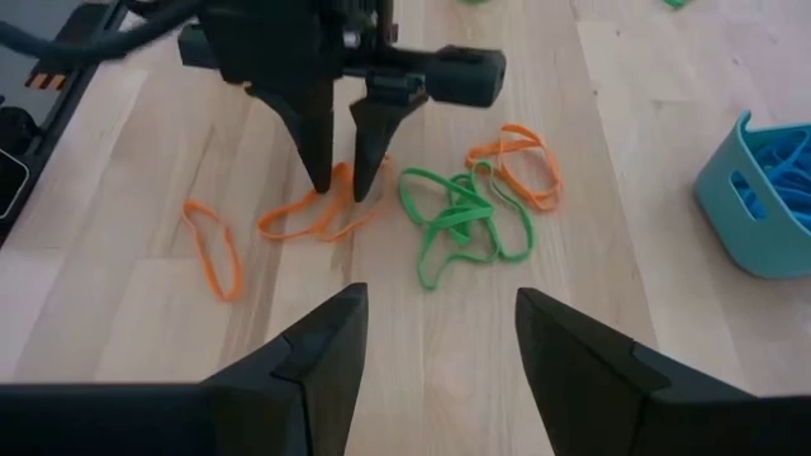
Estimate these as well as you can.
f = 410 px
### How far left or right should I steer the arm to line up with the teal basket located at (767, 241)? Reply in plain English.
Centering the tool tip on the teal basket calls for a sideways translation of 19.8 centimetres to the right.

